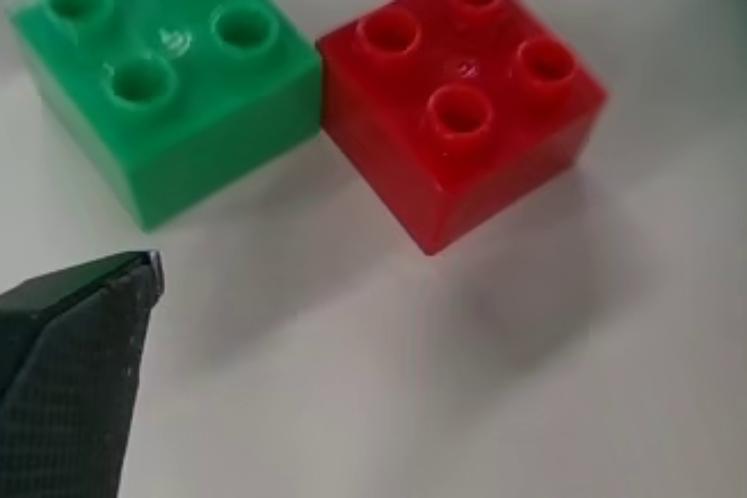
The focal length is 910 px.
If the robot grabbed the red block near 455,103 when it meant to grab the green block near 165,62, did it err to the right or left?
right
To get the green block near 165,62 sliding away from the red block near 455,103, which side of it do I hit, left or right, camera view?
right
